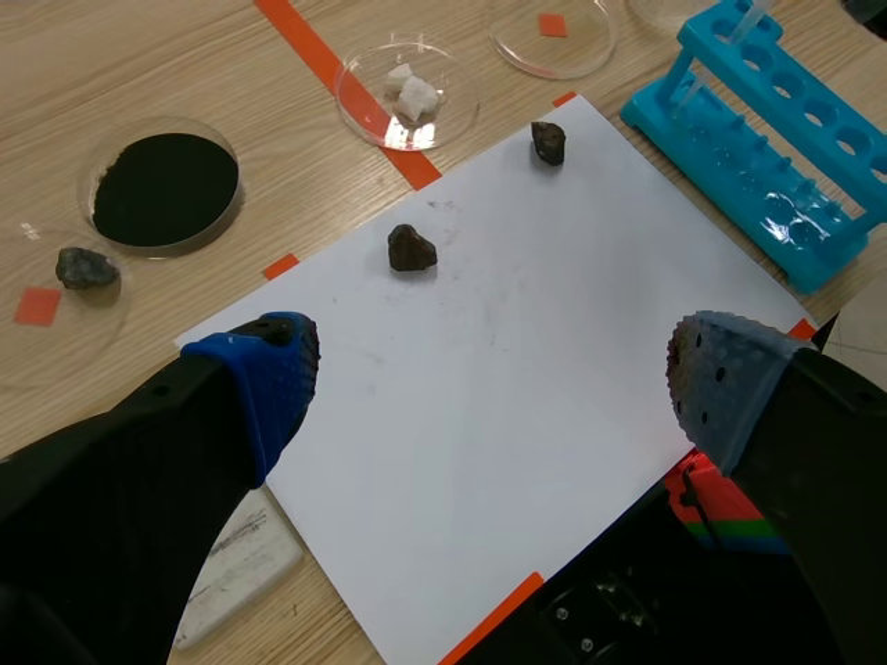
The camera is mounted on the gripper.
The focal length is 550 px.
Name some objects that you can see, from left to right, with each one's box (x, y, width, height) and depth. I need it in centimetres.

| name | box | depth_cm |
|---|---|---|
| clear petri dish | [0, 224, 132, 165] | 27.6 |
| dark rock | [55, 247, 64, 43] | 27.3 |
| petri dish with black powder | [78, 118, 165, 140] | 31.3 |
| white paper sheet | [179, 98, 626, 567] | 28.8 |
| clear petri dish | [335, 33, 145, 118] | 34.9 |
| white rock | [385, 64, 27, 30] | 34.4 |
| dark rock | [388, 224, 50, 48] | 29.8 |
| white rock | [396, 76, 43, 46] | 33.9 |
| clear petri dish | [486, 0, 131, 79] | 38.5 |
| dark rock | [531, 122, 34, 44] | 32.8 |
| blue test tube rack | [621, 0, 266, 294] | 32.4 |

